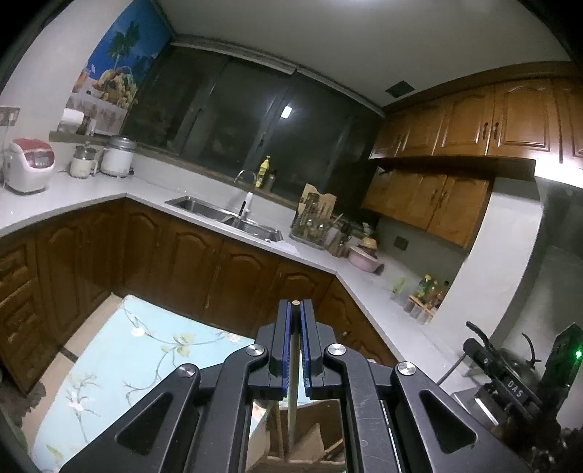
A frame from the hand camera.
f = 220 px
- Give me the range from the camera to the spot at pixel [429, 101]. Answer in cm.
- 111 centimetres
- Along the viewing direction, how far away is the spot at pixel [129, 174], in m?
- 1.42 metres
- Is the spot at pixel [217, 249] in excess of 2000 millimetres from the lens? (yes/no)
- no
